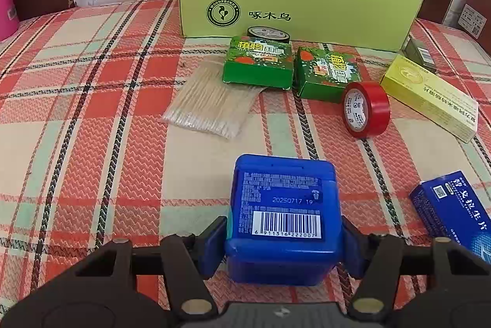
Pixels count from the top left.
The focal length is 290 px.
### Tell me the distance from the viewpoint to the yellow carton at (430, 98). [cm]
27.2

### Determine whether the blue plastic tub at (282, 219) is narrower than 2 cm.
No.

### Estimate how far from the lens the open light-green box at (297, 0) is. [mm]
278

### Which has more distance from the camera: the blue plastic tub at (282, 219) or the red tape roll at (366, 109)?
red tape roll

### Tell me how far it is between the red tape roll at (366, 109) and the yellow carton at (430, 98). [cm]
10.7

